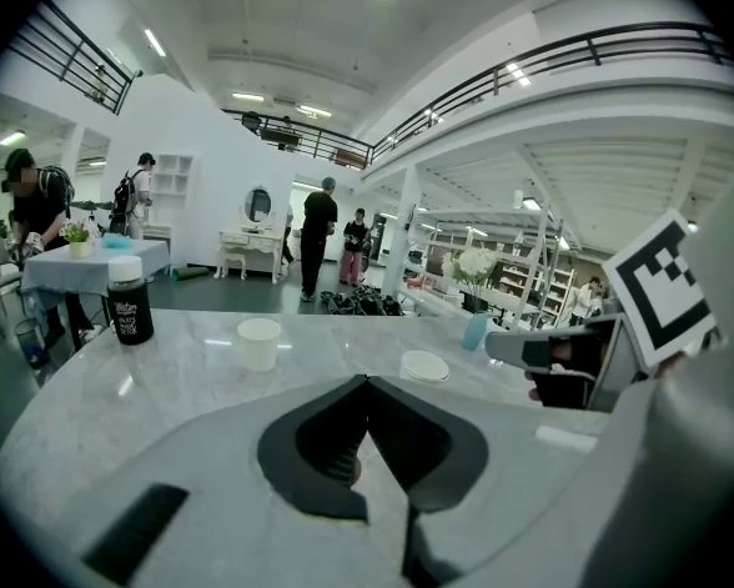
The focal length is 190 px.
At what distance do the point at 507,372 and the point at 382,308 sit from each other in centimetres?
216.4

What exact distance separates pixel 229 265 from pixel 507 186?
5.155 metres

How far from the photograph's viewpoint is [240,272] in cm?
296.0

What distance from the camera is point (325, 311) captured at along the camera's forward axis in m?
2.468

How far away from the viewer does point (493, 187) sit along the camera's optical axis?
119.13 inches

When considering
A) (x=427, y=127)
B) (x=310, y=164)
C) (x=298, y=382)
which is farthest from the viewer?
(x=310, y=164)

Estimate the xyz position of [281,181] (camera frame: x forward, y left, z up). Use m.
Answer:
(2.877, 1.529, 1.985)

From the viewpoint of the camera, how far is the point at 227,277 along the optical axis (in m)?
2.754

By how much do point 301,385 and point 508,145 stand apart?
2.668m

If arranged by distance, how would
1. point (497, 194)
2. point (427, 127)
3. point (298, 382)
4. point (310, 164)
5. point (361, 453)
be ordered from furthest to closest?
point (310, 164), point (497, 194), point (427, 127), point (298, 382), point (361, 453)

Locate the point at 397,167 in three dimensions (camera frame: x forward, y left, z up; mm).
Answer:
(3116, -575, 2377)

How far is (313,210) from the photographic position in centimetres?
229.7

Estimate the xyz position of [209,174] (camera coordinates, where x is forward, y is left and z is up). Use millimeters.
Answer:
(2214, 2596, 1924)

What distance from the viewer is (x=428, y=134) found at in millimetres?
2154

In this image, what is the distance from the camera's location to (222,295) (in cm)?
213.6

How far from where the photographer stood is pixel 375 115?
4371 mm

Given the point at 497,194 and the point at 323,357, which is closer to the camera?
the point at 323,357

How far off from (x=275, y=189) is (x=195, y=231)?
5.081 ft

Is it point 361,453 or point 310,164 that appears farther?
point 310,164

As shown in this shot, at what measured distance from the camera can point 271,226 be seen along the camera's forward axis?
2.993 meters

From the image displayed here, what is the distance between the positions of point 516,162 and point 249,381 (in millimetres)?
3433

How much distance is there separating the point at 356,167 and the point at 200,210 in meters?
4.057

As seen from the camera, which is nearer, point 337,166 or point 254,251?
point 254,251
